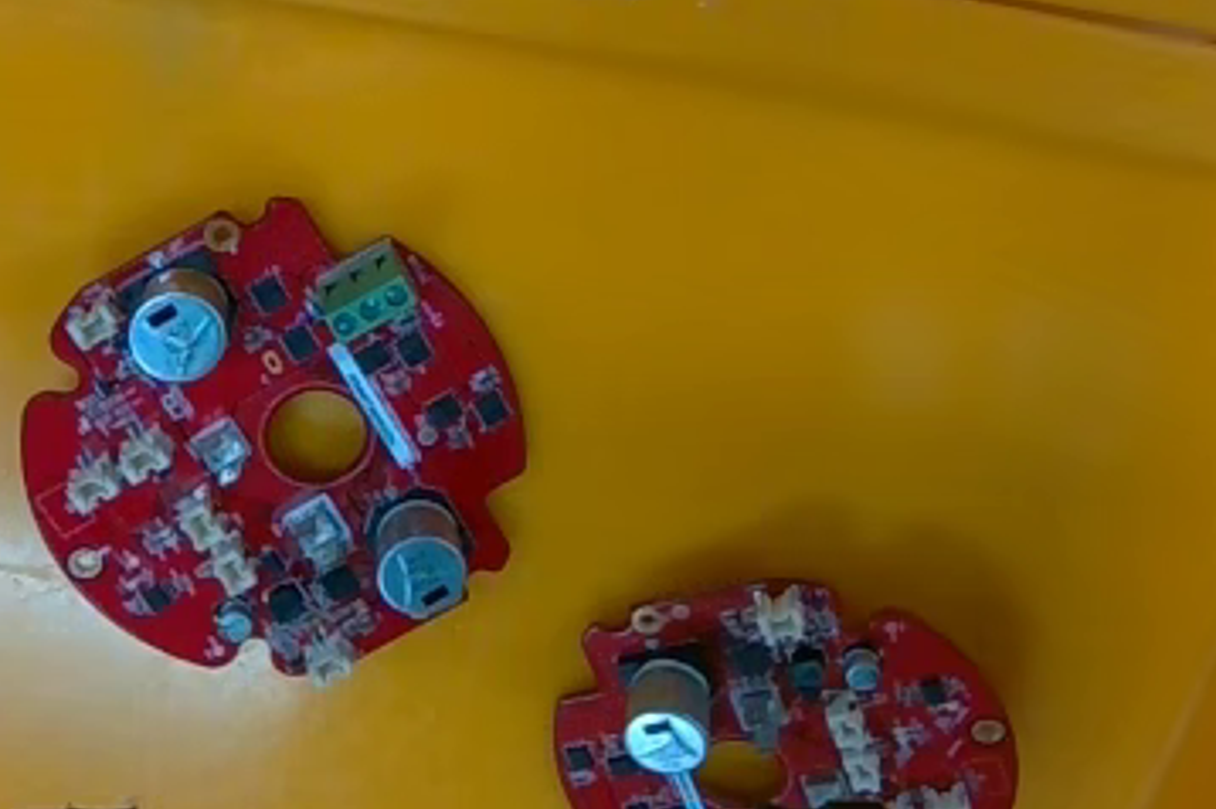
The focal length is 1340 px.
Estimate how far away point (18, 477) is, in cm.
26.3
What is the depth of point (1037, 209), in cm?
23.8
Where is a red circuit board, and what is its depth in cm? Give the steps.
Location: (174, 518)
Opposite edges: (68, 572), (476, 315)
Size in pixels = √((476 − 68)² + (572 − 315)²) = 482 px
Physical size ≈ 9.1 cm
Depth = focal length × physical size / size in pixels = 1340 × 9.1 / 482 = 25.3 cm
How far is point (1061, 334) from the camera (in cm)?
24.6
